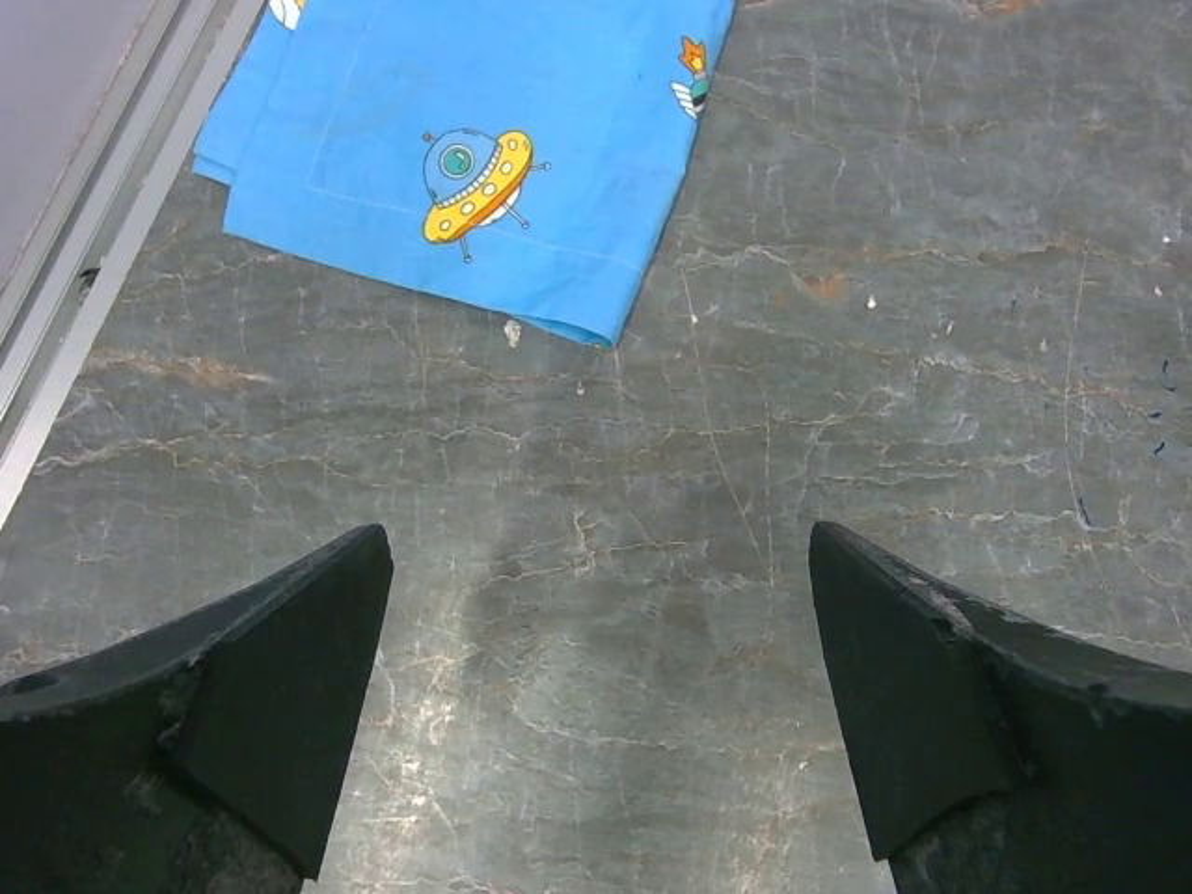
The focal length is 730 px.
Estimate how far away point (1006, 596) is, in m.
0.273
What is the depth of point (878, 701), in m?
0.111
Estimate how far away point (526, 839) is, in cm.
24.8
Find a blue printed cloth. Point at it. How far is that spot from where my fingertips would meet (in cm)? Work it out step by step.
Where the fingertips would meet: pixel (595, 539), depth: about 14.9 cm
Blue printed cloth: pixel (481, 153), depth: about 28.4 cm
Ahead = object depth - fingertip depth = 28.4 - 14.9 = 13.5 cm
Right of the fingertips: about -4.7 cm
Down from the fingertips: about -13.4 cm
Total distance = sqrt(ahead^2 + right^2 + down^2) = sqrt(13.5^2 + (-4.7)^2 + (-13.4)^2) = 19.6 cm
